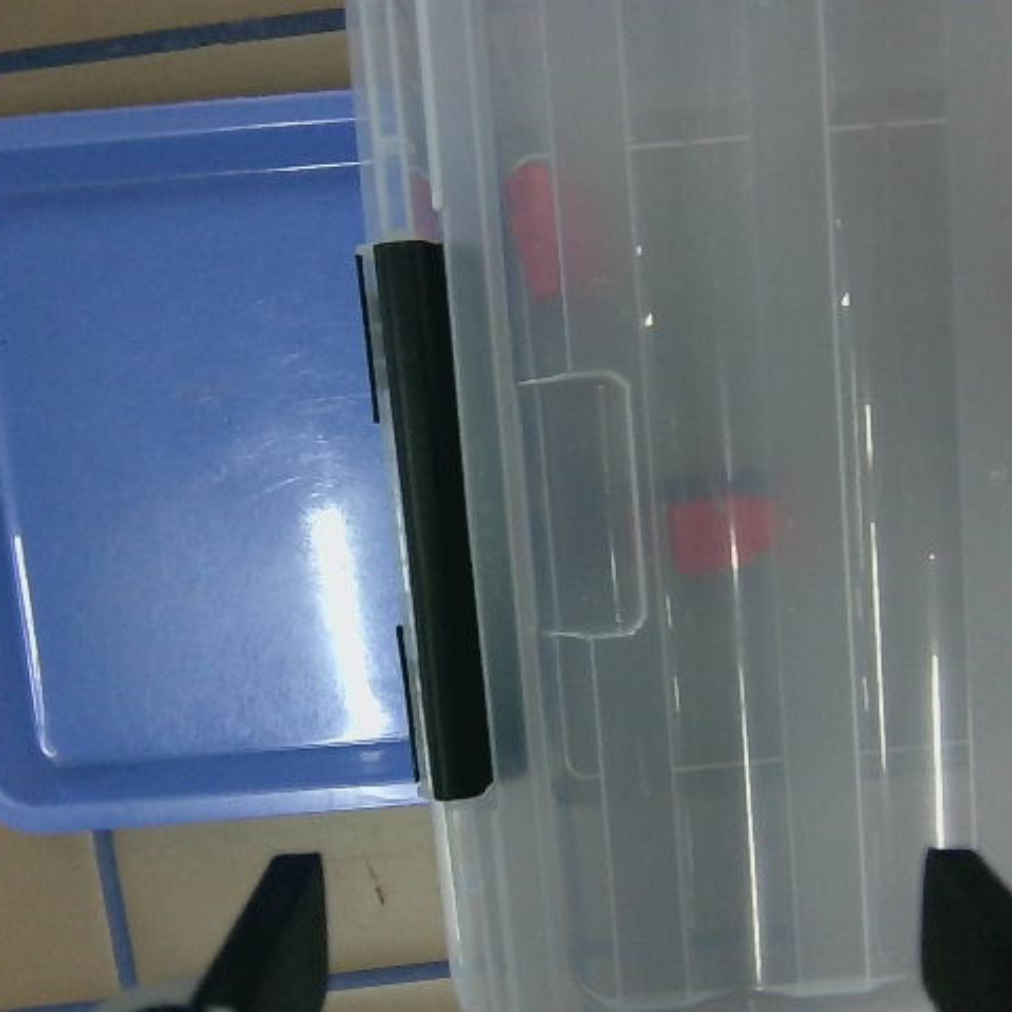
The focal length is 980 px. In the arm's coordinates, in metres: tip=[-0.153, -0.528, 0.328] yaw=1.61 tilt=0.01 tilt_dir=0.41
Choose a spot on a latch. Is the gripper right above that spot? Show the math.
Latch: at (435, 530)
Going straight down, the gripper lands at: (577, 553)
Error right in the picture ≈ -0.049 m
Error up in the picture ≈ 0.035 m
Picture right, in the arm's axes = (cos(yaw), sin(yaw)) = (cos(1.61), sin(1.61)) = (-0.039, 0.999)
Picture up, in the arm's axes = (-sin(yaw), cos(yaw)) = (-0.999, -0.039)
Move = error right · picture right + error up · picture up = -0.049 · (-0.039, 0.999) + 0.035 · (-0.999, -0.039) = (-0.033, -0.050) m
New position = tip + move = (-0.153, -0.528) + (-0.033, -0.050) = (-0.186, -0.578) m
Distance to move = √((-0.033)² + (-0.050)²) = 0.060 m
Lined up (within 0.02 m)? 0.060 ≥ 0.02, so no
